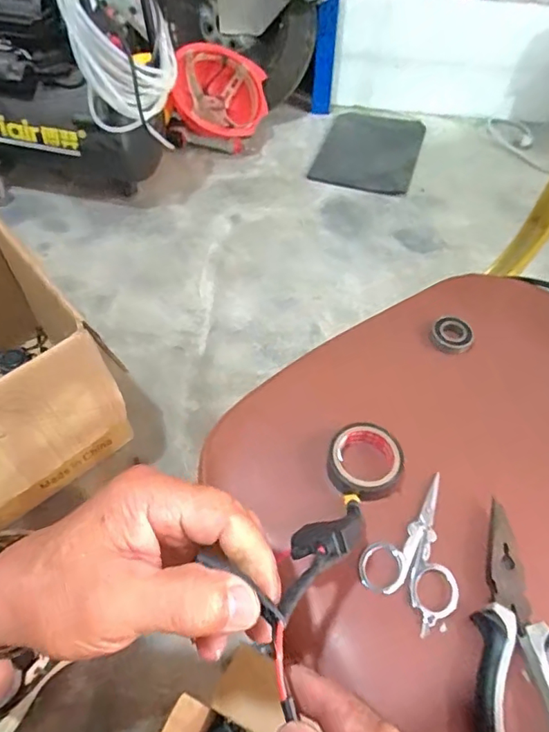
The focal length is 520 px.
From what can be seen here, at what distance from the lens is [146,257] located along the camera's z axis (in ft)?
3.560

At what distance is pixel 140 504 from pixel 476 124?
57.95 inches

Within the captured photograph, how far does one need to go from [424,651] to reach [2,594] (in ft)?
0.738

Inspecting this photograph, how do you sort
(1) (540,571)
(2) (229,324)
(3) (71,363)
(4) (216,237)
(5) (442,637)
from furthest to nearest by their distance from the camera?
(4) (216,237)
(2) (229,324)
(3) (71,363)
(1) (540,571)
(5) (442,637)

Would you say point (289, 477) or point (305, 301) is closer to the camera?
point (289, 477)

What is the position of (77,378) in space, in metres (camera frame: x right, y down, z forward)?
(-0.244, 0.016, 0.644)

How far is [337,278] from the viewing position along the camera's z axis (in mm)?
1103

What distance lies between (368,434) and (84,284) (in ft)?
2.784

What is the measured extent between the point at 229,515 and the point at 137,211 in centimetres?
111.1

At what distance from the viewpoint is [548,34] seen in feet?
4.101

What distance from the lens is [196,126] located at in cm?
121.7

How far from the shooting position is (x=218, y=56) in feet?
4.104

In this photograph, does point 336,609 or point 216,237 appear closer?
point 336,609

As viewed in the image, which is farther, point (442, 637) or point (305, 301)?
point (305, 301)

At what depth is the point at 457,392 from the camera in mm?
406

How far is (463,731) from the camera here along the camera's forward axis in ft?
0.903

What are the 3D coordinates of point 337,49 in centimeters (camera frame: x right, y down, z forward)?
(16.1, -81.4, 133.5)

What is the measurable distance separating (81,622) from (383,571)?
7.29 inches

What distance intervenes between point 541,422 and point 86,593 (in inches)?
13.38

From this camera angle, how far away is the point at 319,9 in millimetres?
1219

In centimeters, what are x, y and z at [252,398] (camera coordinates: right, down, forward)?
(-1.7, 2.5, 40.3)

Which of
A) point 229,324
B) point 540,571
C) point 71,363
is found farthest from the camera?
point 229,324

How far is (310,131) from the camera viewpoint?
4.472 ft
